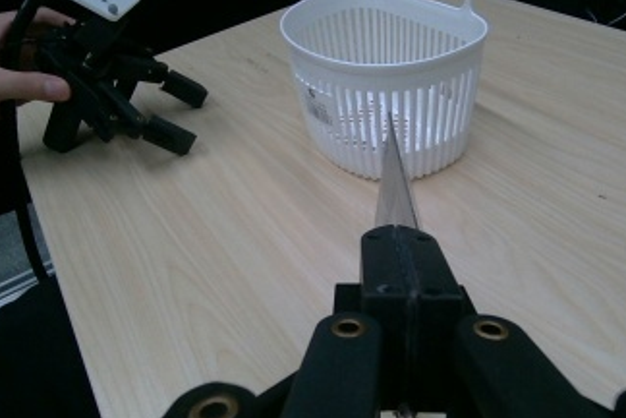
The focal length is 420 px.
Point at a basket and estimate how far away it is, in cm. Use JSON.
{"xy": [383, 78], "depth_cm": 26.1}
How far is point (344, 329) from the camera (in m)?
0.075
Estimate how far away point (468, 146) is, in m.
0.356
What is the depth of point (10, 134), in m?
0.394
